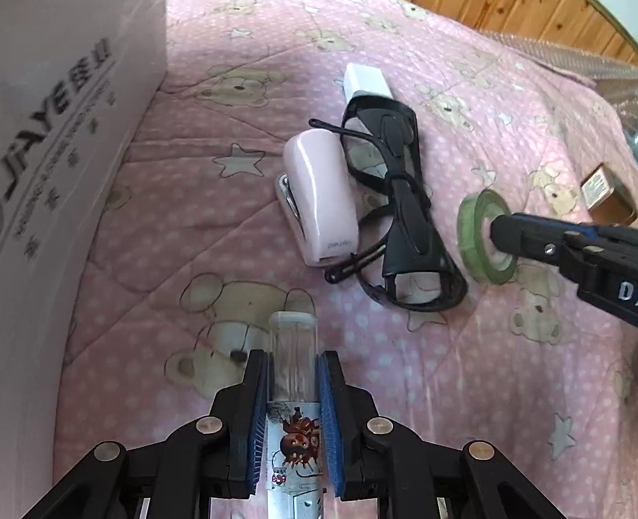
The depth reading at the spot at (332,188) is 14 cm.
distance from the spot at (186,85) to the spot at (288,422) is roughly 23 cm
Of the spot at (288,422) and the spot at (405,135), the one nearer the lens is the spot at (288,422).
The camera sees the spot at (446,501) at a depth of 6 cm.
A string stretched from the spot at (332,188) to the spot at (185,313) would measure 8 cm.
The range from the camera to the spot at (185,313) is 13 cm.
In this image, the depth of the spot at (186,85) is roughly 21 cm.
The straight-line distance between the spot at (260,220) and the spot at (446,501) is 14 cm.
